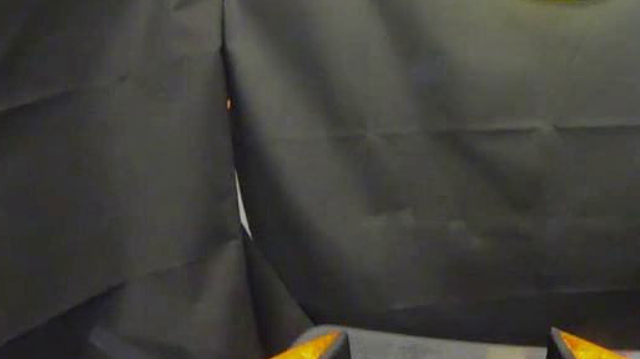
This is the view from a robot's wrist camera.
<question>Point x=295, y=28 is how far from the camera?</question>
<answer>73.1 centimetres</answer>
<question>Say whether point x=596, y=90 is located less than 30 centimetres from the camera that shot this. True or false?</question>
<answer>False</answer>
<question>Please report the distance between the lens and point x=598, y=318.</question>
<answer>66.7 centimetres</answer>
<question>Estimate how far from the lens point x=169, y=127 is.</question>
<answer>70.6 centimetres</answer>
